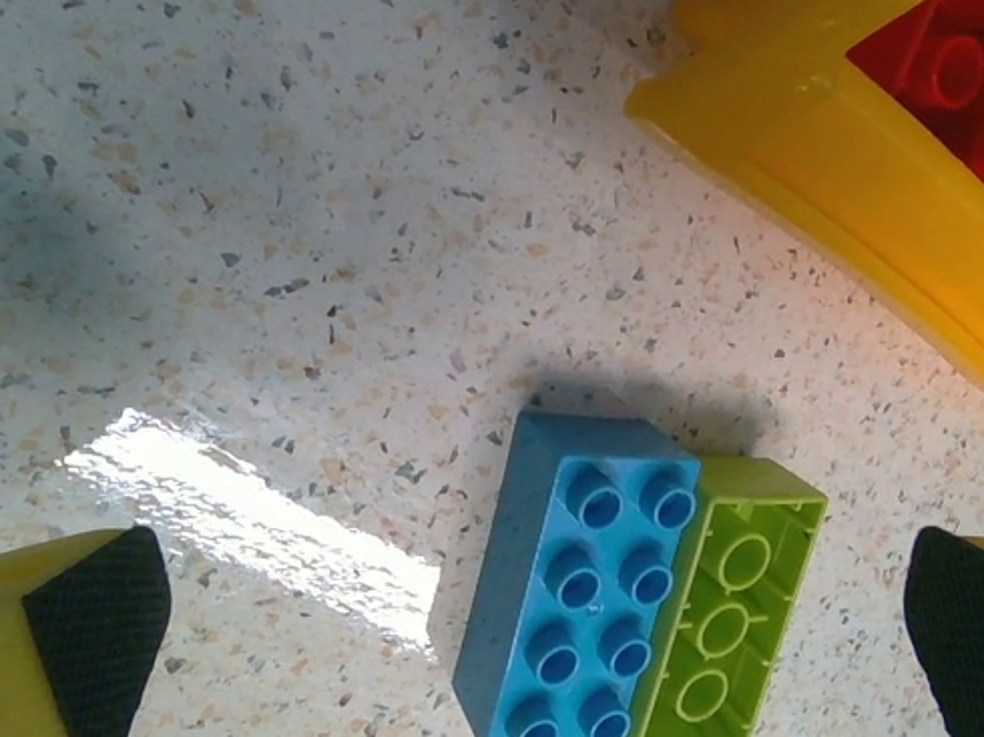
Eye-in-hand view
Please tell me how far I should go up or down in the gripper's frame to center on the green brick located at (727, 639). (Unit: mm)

69 mm down

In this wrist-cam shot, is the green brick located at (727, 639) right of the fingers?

yes

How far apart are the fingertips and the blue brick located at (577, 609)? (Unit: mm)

54 mm

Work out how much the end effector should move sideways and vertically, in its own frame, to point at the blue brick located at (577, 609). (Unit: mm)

7 mm right and 43 mm down

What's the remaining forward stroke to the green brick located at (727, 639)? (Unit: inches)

1.8 in

